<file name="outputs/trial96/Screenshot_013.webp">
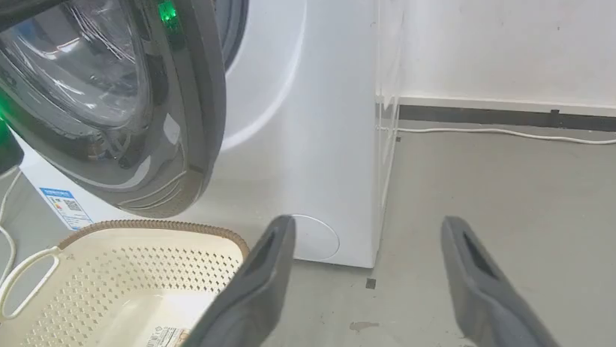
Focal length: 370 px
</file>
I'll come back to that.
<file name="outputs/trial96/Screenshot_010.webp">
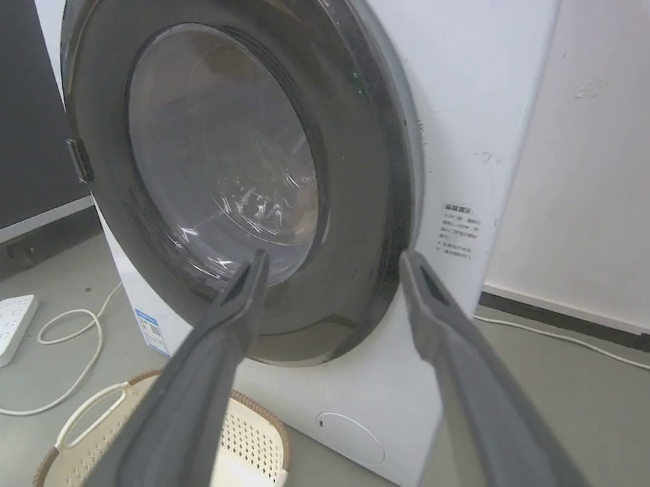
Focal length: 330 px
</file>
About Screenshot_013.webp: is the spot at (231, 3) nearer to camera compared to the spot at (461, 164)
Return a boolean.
true
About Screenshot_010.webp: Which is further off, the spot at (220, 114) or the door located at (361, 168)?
the spot at (220, 114)
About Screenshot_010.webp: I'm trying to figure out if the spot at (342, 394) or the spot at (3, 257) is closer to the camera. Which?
the spot at (342, 394)
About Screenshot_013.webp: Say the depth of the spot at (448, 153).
87.6 cm
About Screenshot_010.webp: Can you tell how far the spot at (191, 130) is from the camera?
42.1 cm
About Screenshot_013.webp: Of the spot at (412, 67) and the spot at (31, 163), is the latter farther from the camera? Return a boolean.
false
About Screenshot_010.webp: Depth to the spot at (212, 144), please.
42.2 cm
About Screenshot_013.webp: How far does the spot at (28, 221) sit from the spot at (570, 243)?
112.9 cm
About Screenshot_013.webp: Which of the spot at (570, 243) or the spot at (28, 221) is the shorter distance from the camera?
the spot at (570, 243)
